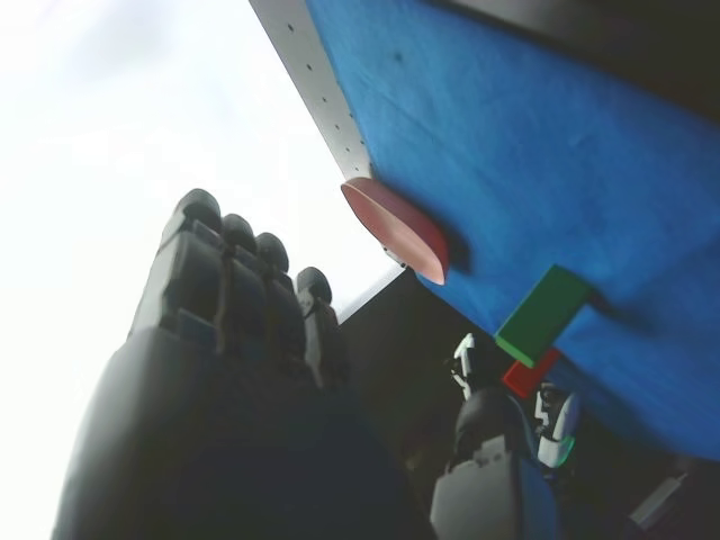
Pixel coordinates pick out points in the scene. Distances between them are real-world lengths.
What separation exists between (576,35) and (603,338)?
217mm

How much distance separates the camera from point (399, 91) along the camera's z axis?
0.181 meters

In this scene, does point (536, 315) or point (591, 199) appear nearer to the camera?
point (591, 199)

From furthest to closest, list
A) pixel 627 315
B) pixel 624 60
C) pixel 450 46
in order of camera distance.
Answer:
pixel 627 315 > pixel 450 46 > pixel 624 60

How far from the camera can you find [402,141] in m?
0.227

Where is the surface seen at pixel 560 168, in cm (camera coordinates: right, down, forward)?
(7.4, -5.4, 14.7)

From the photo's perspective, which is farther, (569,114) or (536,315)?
(536,315)

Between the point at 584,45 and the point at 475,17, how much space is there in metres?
0.035

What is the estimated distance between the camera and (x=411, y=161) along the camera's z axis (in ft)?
0.794

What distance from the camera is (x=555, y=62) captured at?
0.356 ft

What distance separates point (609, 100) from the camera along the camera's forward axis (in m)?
0.107

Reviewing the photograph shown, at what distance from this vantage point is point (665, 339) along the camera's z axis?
0.657 feet

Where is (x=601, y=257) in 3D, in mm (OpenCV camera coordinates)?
(109, -24, 179)

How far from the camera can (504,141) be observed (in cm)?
15.8

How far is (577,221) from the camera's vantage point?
169 mm

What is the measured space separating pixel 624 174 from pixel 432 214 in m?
0.180

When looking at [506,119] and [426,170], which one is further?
[426,170]

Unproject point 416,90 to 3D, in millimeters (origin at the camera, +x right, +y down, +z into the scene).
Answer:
(22, -97, 171)

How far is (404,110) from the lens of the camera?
194 mm

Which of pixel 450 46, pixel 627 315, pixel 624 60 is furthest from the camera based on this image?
pixel 627 315

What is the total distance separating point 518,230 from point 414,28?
4.76 inches

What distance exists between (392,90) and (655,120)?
0.120 m

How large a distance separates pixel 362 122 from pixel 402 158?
0.109ft
